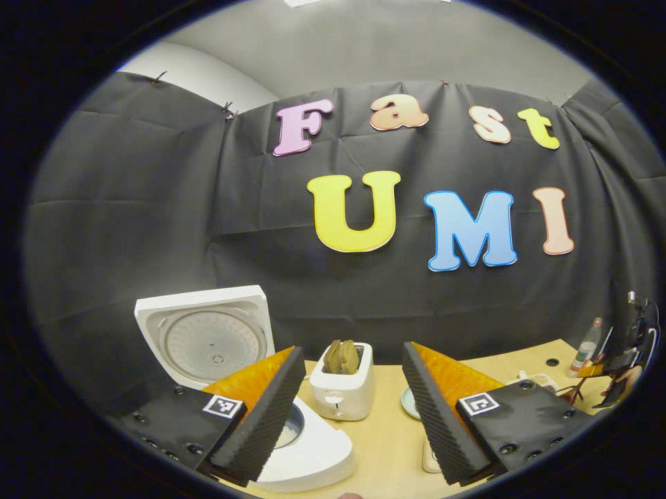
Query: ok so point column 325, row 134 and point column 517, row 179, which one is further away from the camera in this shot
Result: point column 325, row 134
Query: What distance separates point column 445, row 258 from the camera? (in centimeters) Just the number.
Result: 71.7
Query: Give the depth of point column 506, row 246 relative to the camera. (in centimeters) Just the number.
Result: 61.5
